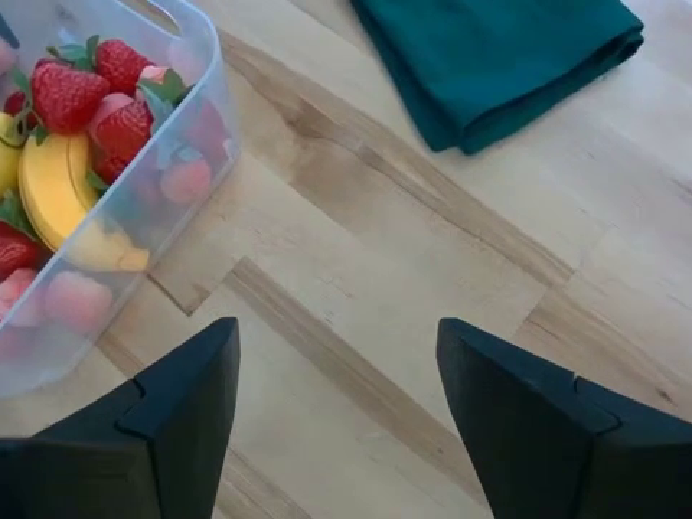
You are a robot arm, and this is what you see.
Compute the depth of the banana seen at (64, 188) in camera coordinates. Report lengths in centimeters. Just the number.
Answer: 21.9
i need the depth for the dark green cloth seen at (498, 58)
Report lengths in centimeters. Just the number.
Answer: 25.6
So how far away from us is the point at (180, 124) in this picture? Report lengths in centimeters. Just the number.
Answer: 18.1
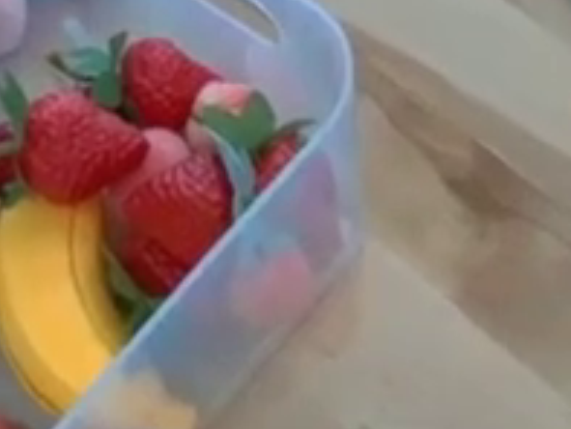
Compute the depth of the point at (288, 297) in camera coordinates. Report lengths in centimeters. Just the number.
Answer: 27.4
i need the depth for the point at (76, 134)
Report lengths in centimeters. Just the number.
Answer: 27.3
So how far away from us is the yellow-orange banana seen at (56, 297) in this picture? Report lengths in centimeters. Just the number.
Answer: 27.2
